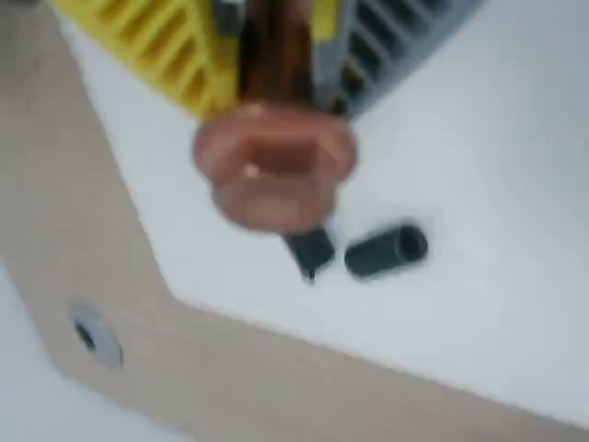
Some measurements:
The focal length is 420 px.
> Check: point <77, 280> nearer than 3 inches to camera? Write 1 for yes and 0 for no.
0
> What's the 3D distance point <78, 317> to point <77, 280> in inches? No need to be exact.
1 inch
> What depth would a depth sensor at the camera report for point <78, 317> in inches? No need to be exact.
9 inches
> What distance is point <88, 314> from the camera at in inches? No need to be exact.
9 inches
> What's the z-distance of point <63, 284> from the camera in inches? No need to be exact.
9 inches
